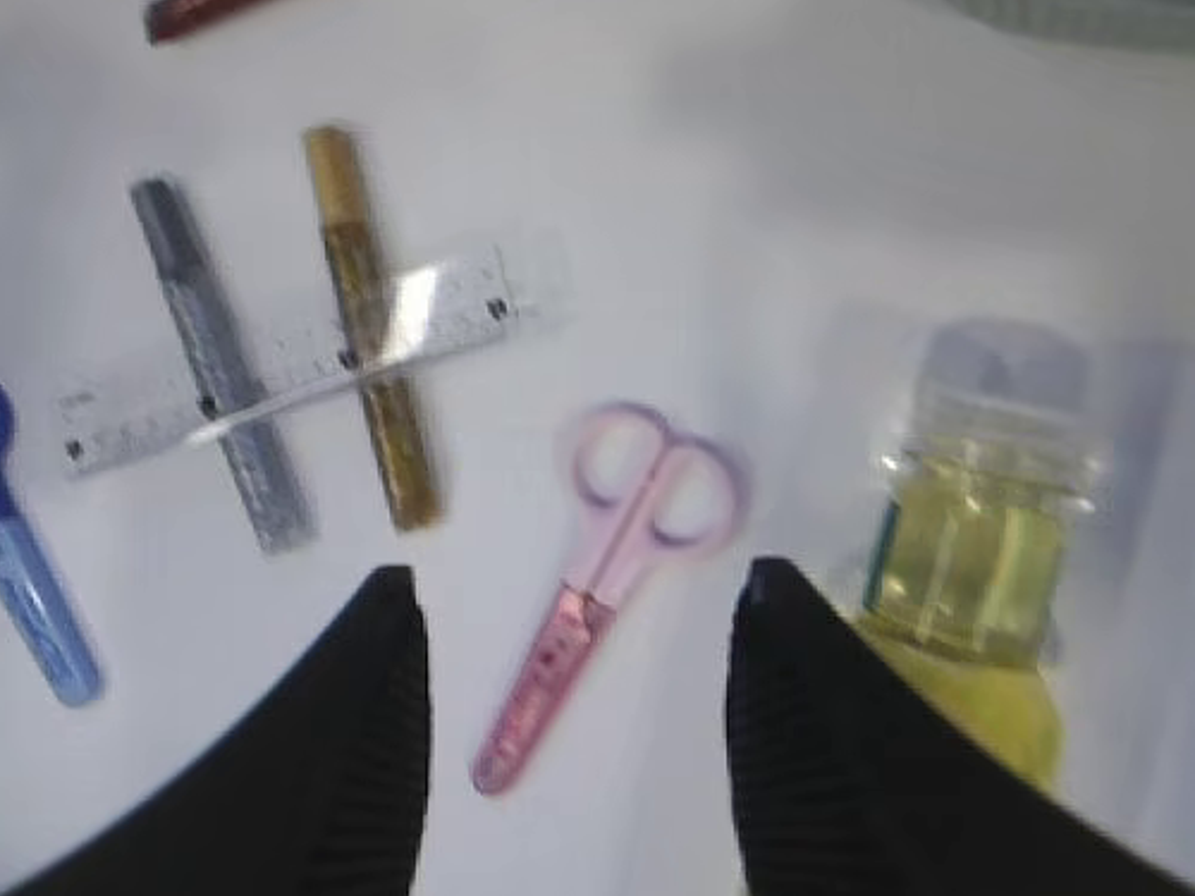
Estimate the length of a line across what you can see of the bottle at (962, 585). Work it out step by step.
Actual span ≈ 4.1 cm
Opposite edges: (868, 577), (1053, 594)
Apparent span = √((1053 - 868)² + (594 - 577)²) = 186 px
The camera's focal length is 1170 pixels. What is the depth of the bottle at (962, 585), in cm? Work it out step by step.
Distance from the camera = focal length × actual span / apparent span = 1170 × 4.1 / 186 = 25.8 cm
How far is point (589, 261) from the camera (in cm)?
34.3
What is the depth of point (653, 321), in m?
0.337
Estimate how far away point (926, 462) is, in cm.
27.3
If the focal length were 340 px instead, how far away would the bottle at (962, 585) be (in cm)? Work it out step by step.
Distance from the camera = focal length × actual span / apparent span = 340 × 4.1 / 186 = 7.5 cm
